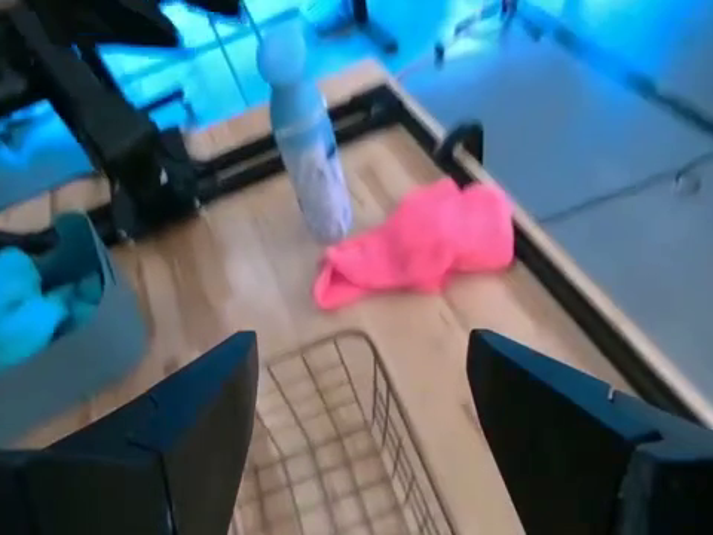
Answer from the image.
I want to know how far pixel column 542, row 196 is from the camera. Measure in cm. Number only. 170.2
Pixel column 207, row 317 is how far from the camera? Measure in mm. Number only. 556
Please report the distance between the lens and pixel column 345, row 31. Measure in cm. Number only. 257.9
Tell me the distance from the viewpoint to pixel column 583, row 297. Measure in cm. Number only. 48.8
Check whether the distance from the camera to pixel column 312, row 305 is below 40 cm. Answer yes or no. no
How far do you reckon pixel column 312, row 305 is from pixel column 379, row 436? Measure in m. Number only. 0.165
